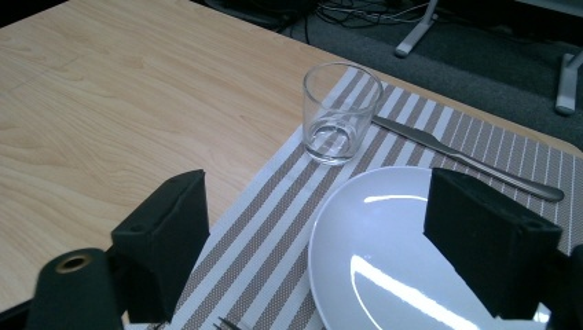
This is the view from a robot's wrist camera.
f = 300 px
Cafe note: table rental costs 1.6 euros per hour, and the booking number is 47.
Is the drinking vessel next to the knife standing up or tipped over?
It is standing upright.

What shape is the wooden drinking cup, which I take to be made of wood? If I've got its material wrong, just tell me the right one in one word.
Glass

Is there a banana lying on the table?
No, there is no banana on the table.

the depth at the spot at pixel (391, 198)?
29.6cm

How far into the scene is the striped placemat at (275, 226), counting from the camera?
28.2cm

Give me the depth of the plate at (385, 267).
25.9cm

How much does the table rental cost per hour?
1.6 euros per hour

